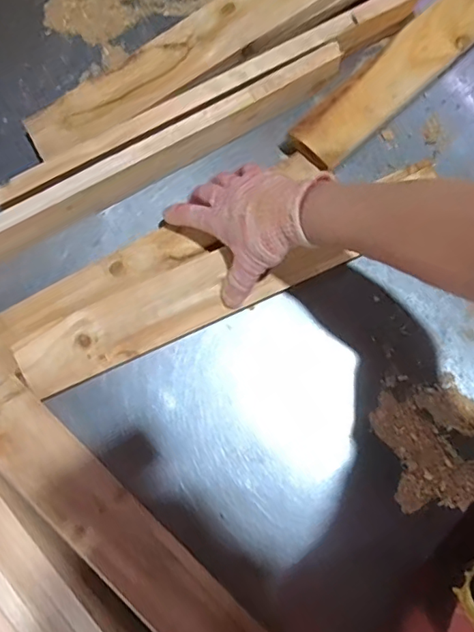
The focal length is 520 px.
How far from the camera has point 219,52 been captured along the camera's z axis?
57.9cm

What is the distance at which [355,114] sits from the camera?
1.935ft

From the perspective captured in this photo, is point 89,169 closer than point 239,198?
No

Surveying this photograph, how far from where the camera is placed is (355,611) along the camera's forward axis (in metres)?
0.509

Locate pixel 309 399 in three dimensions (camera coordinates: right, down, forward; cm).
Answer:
(8.0, 9.2, 56.2)

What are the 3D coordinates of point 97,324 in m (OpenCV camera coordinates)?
(-0.143, 0.009, 0.536)

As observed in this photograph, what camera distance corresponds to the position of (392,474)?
53.8cm

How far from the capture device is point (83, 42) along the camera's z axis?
0.656m

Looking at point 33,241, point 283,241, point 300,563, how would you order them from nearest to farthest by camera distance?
point 283,241 → point 300,563 → point 33,241

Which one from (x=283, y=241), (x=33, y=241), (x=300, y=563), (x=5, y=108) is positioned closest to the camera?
(x=283, y=241)

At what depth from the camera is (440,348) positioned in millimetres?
569

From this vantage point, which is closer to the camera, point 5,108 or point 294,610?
point 294,610

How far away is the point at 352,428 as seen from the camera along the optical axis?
1.797 ft

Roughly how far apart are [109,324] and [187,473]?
17.6 cm

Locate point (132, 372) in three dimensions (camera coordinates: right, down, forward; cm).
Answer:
(-11.4, 6.2, 56.8)

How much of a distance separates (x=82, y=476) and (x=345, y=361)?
0.295m

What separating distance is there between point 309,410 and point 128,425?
19.5 cm

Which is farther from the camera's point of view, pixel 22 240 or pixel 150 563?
pixel 22 240

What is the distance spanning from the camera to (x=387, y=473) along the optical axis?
0.538 meters

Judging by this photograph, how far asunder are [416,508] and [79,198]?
48.7 cm

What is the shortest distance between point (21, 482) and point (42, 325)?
0.156 metres

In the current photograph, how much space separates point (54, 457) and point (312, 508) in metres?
0.263

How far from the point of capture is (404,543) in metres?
0.516
